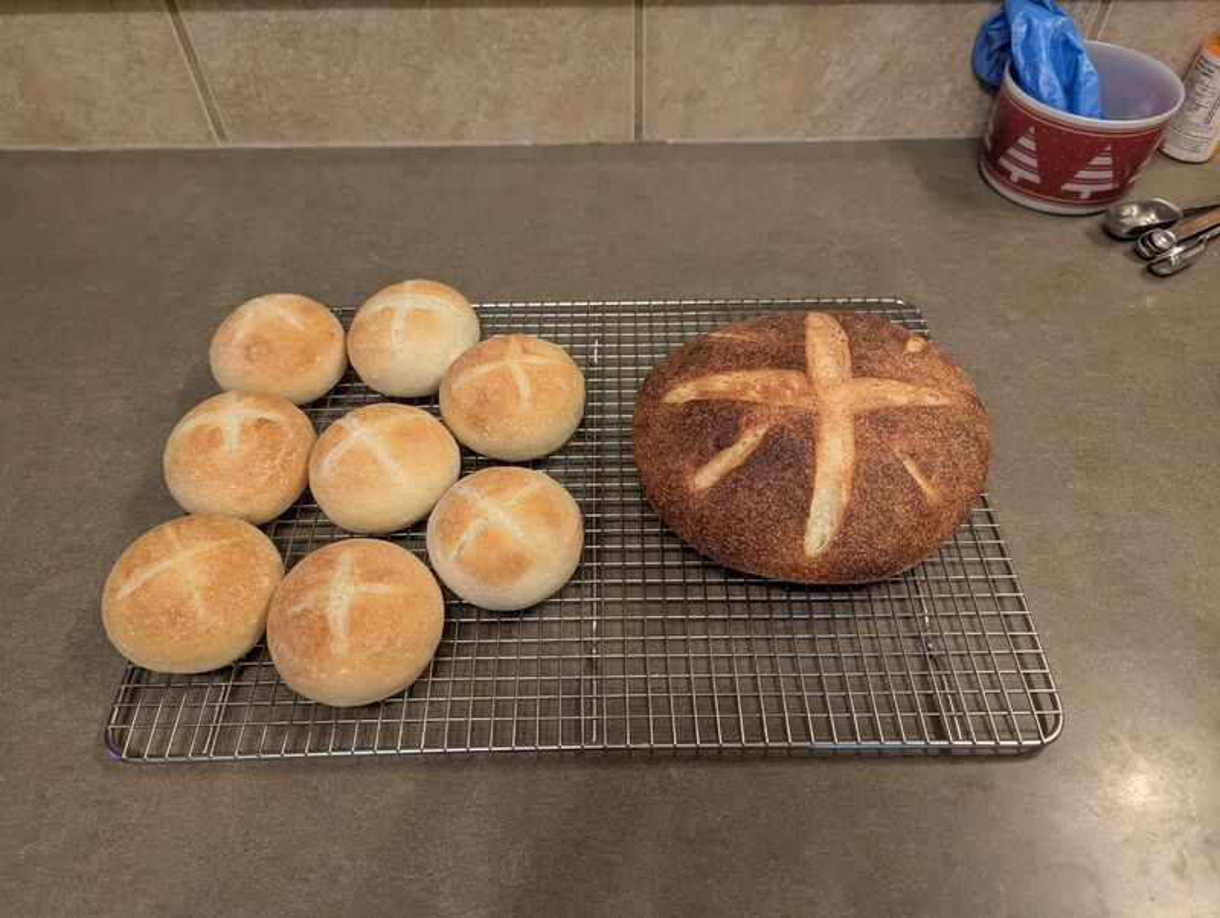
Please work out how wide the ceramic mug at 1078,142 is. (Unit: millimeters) approx. 137 mm
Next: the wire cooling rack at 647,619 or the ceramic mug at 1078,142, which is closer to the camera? the wire cooling rack
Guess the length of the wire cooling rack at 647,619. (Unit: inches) approx. 15.9 in
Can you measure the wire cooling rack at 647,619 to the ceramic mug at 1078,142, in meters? approx. 0.405 m
